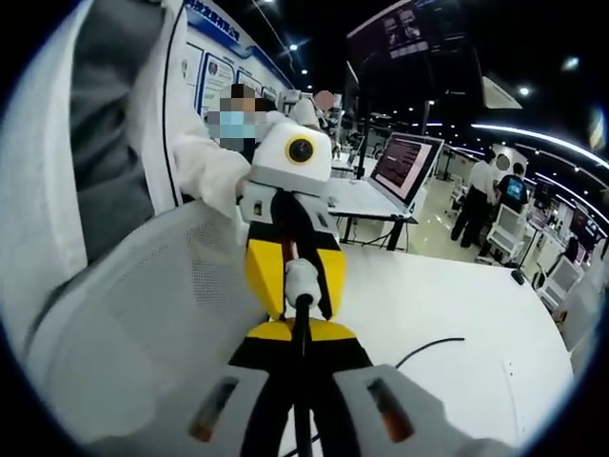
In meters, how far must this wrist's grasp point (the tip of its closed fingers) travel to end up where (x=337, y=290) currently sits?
0.028

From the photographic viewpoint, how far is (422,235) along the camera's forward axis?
2.684 m

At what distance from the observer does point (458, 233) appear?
101.91 inches

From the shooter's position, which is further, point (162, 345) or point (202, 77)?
point (202, 77)

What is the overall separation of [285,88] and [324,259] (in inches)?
204.78

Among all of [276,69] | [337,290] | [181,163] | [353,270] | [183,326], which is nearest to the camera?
[337,290]

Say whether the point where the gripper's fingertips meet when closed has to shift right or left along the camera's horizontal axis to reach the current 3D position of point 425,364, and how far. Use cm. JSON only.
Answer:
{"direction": "right", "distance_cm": 22.6}

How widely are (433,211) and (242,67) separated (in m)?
4.568

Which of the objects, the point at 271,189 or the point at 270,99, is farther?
the point at 270,99

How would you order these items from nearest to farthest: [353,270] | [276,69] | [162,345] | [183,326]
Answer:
[162,345]
[183,326]
[353,270]
[276,69]

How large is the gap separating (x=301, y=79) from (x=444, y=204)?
471.5 cm

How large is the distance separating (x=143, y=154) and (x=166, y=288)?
0.179m

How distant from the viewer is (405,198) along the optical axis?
535 mm

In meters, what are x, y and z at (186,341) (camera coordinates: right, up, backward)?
(-0.156, -0.147, -0.202)

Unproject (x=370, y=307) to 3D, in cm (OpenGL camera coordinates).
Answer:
(14.5, -17.0, -40.0)

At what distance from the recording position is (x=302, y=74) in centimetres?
373.6

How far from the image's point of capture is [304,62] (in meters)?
3.215

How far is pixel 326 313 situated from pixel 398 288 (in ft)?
1.383

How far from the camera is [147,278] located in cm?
17.2

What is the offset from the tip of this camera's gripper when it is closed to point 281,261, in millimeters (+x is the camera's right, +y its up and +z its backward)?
(-19, 42, -2)

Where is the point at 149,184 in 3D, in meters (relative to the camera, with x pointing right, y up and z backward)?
(-0.209, 0.062, -0.208)

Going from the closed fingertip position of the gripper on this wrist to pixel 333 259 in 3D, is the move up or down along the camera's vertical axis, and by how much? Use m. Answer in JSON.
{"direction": "up", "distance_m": 0.040}

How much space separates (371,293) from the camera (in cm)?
44.2

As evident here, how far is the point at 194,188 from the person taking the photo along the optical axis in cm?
25.9

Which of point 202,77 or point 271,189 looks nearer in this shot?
point 271,189

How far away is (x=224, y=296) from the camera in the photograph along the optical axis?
0.283 m

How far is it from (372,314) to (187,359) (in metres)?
0.355
